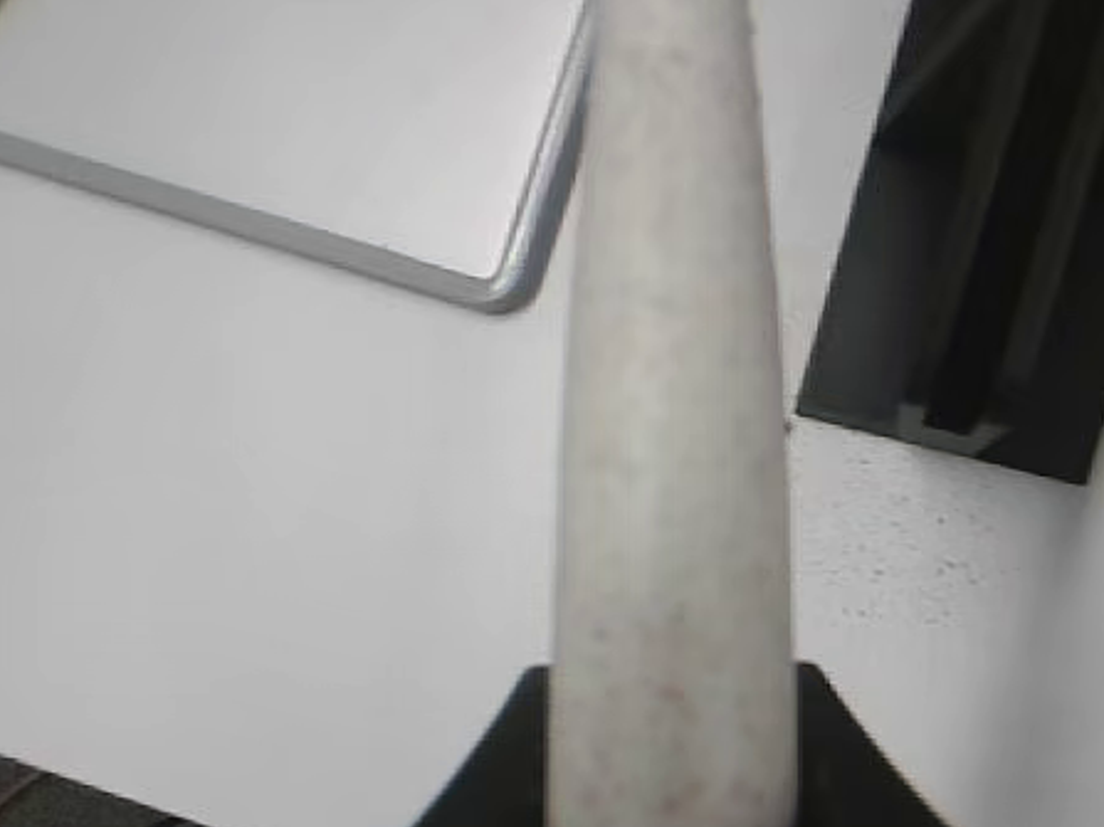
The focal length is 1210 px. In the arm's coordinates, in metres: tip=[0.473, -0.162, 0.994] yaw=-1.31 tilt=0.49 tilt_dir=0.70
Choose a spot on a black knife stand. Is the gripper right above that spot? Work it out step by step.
Black knife stand: pixel (1018, 206)
Spot straight below the gripper: (676, 756)
Gap right in the image ~ 0.040 m
Gap up in the image ~ 0.077 m
Image right, in the arm's axes = (cos(yaw), sin(yaw)) = (cos(-1.31), sin(-1.31)) = (0.258, -0.966)
Image up, in the arm's axes = (-sin(yaw), cos(yaw)) = (0.966, 0.258)
Move = gap right * image right + gap up * image up = 0.040 * (0.258, -0.966) + 0.077 * (0.966, 0.258) = (0.085, -0.019) m
Target = tip + move = (0.473, -0.162) + (0.085, -0.019) = (0.558, -0.181) m
Distance to move = sqrt(0.085**2 + (-0.019)**2) = 0.087 m
Lined up (within 0.02 m)? 0.087 >= 0.02, so no
